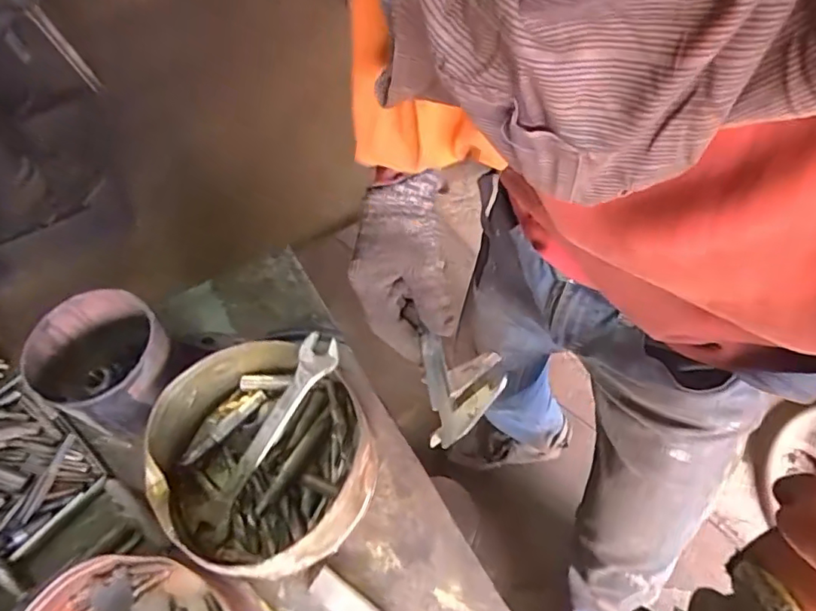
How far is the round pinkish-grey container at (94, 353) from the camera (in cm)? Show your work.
Edge pixels: (37, 323), (160, 390)
Physical span ≈ 13.7 cm
Span in pixels = √((160 - 37)² + (390 - 323)²) = 140 px
Focal length ≈ 550 px
Depth = focal length × physical span / span in pixels = 550 × 13.7 / 140 = 53.8 cm
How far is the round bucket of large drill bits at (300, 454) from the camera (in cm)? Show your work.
Edge pixels: (265, 340), (265, 580)
Physical span ≈ 21.7 cm
Span in pixels = 580 - 340 = 240 px
Depth = focal length × physical span / span in pixels = 550 × 21.7 / 240 = 49.7 cm
